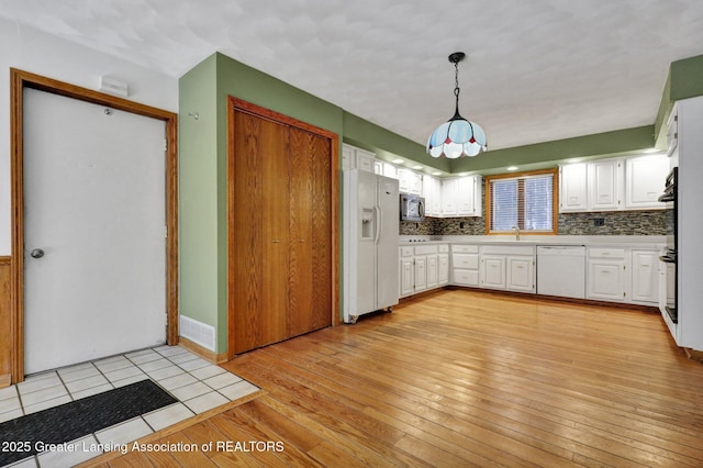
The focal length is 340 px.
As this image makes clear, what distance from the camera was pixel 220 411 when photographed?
1.99 m

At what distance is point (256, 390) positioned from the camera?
7.37ft

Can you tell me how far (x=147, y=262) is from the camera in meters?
3.05

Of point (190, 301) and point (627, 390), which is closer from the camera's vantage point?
point (627, 390)

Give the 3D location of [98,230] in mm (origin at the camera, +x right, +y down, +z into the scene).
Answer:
(-2078, -32, 2771)

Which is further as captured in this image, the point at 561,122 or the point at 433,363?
the point at 561,122

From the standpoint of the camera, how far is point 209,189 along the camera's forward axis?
9.20 feet

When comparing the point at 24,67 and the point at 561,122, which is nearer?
the point at 24,67

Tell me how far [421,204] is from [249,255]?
360 cm

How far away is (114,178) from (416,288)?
13.4 ft

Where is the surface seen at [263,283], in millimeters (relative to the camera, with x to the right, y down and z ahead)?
(-819, 463, 3129)

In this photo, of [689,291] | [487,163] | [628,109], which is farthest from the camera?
[487,163]

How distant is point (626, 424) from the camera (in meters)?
1.82

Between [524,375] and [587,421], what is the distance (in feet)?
2.02

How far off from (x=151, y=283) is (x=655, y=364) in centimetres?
428

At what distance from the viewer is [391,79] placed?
3.29m

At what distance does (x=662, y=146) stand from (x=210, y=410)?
234 inches

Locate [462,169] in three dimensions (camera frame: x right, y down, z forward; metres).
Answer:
(2.07, -1.19, 6.27)

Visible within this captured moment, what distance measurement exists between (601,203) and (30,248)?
670 cm

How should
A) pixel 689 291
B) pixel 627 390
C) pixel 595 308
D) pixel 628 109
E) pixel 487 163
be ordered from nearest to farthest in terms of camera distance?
1. pixel 627 390
2. pixel 689 291
3. pixel 628 109
4. pixel 595 308
5. pixel 487 163

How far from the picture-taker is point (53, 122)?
8.41ft

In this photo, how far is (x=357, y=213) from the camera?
153 inches

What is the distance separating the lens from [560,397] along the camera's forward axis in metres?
2.13
